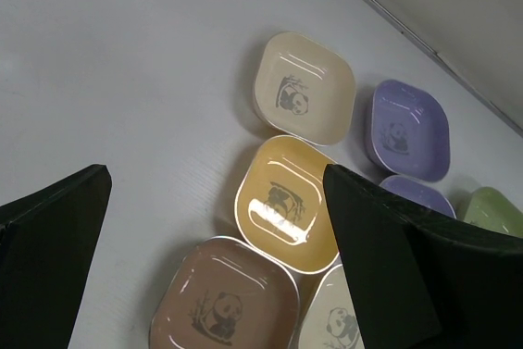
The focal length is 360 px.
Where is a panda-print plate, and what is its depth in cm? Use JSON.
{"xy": [304, 86], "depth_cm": 50.4}
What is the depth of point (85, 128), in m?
0.39
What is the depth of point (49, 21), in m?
0.41
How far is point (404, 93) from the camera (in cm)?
54.7
